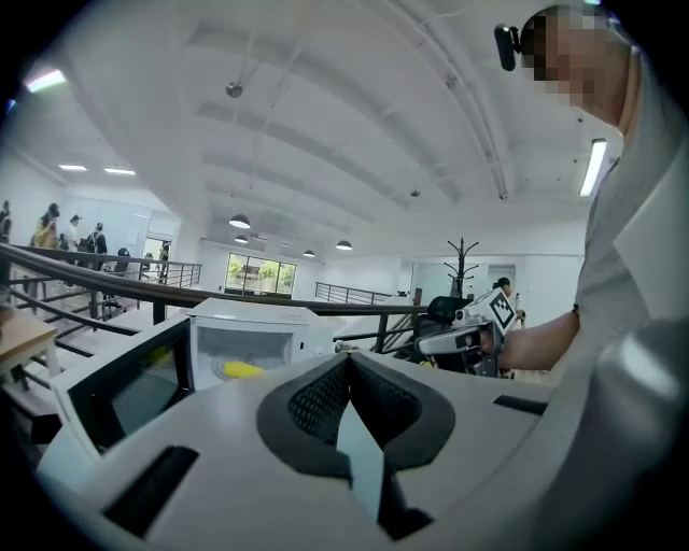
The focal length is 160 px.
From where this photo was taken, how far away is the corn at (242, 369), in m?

0.414m

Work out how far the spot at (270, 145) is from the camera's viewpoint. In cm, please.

262.7cm

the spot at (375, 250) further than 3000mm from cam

yes

